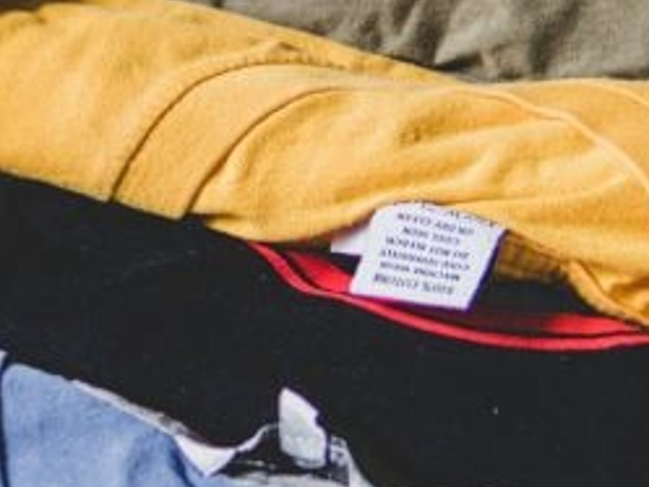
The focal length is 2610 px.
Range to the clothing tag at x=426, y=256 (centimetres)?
66.4 cm.
